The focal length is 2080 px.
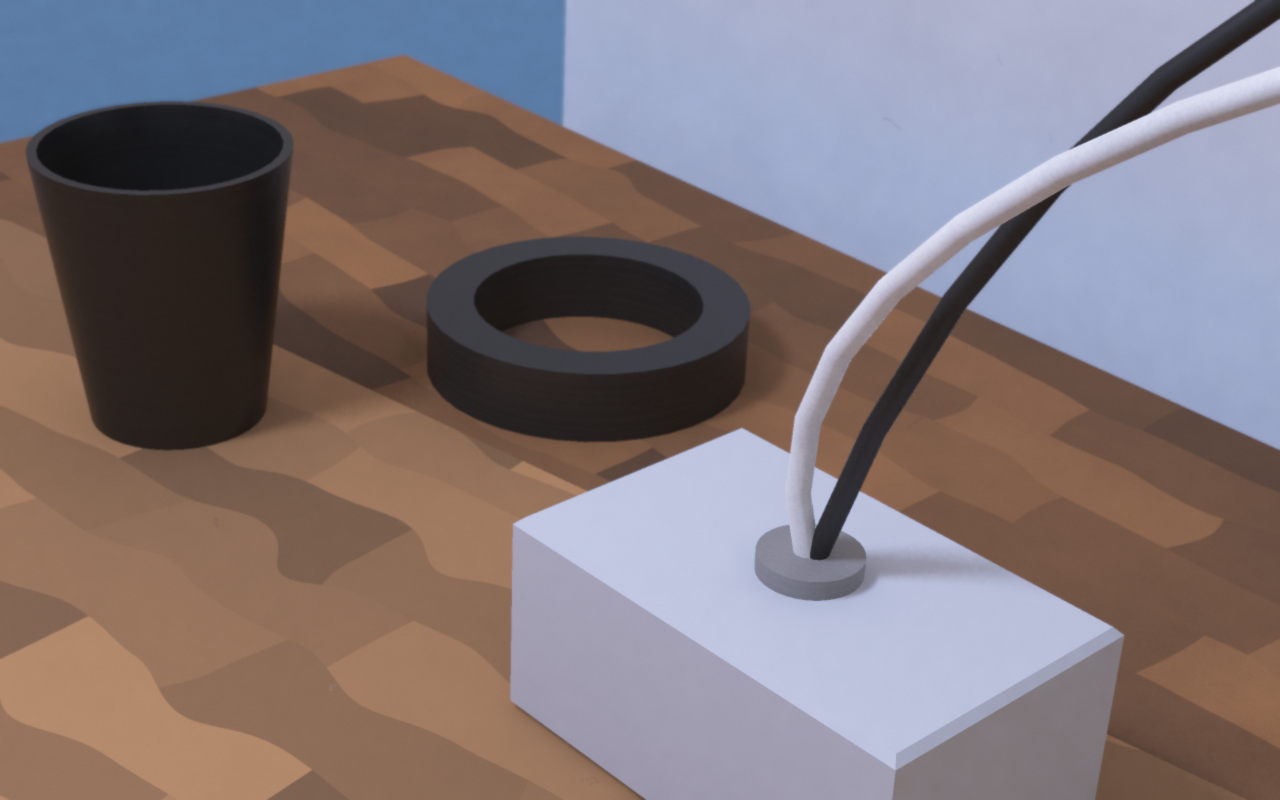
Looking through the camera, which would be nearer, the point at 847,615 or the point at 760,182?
the point at 847,615

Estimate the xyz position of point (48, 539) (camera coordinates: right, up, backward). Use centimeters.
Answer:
(-16.6, -3.9, -58.3)

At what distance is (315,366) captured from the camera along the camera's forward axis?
68.5cm

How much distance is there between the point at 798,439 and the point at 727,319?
22.0 centimetres

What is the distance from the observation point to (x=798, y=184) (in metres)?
0.96

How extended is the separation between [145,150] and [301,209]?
0.16 meters

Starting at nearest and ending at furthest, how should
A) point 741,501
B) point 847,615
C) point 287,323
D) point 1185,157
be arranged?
point 847,615 < point 741,501 < point 287,323 < point 1185,157

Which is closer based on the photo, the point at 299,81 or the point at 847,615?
the point at 847,615

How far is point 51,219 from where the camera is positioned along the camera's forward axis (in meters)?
0.60

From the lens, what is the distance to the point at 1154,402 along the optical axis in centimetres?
69.0

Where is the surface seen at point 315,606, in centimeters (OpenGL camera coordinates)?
(-8.7, -5.6, -55.9)

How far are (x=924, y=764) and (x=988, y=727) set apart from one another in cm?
2.1

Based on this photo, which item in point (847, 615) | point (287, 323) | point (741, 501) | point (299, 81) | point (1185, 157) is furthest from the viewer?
point (299, 81)

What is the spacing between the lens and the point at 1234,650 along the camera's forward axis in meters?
0.56

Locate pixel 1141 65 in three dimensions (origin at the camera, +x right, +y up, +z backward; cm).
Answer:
(19.2, 12.8, -79.4)

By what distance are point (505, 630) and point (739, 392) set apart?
0.525ft

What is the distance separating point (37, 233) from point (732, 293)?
0.885 feet

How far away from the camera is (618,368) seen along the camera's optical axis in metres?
0.64

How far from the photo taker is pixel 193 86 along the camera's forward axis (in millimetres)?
2705

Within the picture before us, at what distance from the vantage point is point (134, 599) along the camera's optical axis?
0.56 meters

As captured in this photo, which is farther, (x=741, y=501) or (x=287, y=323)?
(x=287, y=323)

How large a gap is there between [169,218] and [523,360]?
0.393ft

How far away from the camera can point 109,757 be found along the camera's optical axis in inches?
19.61
